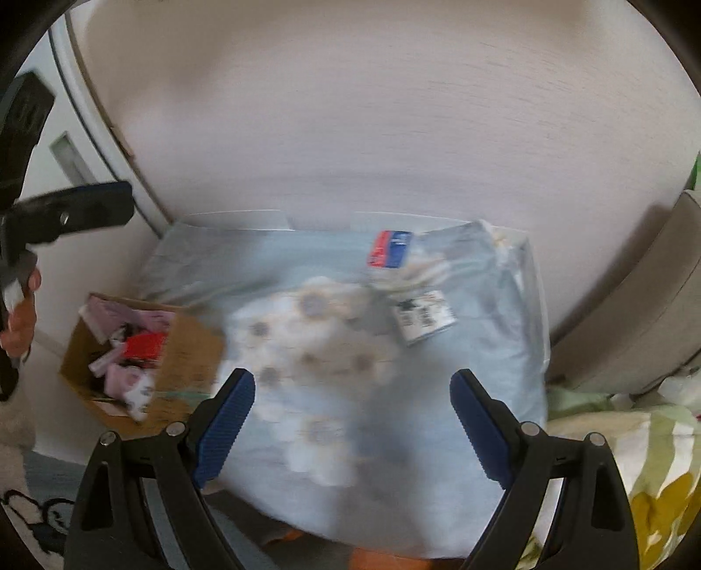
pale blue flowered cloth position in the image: x=482, y=316
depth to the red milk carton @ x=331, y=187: Not in the image.
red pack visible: Yes.
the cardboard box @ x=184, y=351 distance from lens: 254 mm.
